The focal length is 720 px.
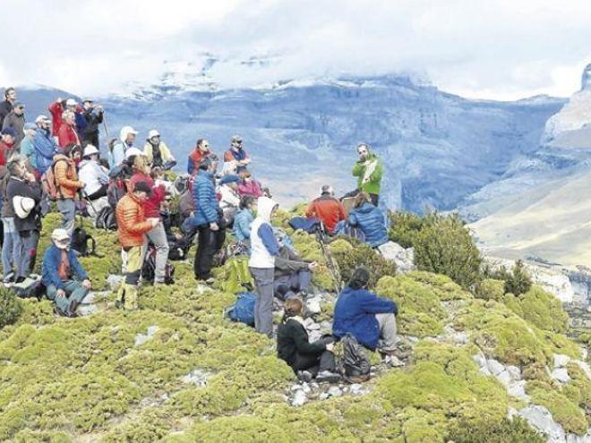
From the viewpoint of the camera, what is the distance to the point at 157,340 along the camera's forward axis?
15.4 m

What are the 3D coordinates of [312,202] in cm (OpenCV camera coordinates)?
(56, -63, 2435)

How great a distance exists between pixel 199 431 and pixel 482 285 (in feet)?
36.4

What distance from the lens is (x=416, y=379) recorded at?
1387cm

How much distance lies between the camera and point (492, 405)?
1308 centimetres

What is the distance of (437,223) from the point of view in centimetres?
2397

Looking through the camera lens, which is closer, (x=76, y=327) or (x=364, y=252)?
(x=76, y=327)

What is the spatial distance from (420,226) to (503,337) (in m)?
9.93

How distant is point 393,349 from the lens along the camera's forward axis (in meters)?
14.9

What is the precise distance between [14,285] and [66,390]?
4.74 metres

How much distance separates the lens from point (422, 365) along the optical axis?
46.8 feet

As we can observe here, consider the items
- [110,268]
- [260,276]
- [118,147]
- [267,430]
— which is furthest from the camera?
[118,147]

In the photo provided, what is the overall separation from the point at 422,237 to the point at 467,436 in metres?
10.8

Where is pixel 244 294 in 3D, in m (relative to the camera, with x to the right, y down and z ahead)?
(-1.20, 1.72, 16.92)

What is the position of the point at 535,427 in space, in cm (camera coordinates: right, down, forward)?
(434, 372, 1313)

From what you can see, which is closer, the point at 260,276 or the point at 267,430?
the point at 267,430

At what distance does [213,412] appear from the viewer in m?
13.0

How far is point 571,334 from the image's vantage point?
935 inches

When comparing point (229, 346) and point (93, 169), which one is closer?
point (229, 346)

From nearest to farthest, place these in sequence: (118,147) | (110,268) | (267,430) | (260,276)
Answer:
(267,430) < (260,276) < (110,268) < (118,147)

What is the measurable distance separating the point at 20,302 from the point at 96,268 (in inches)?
124

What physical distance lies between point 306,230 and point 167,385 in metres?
10.5

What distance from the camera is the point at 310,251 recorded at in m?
21.4
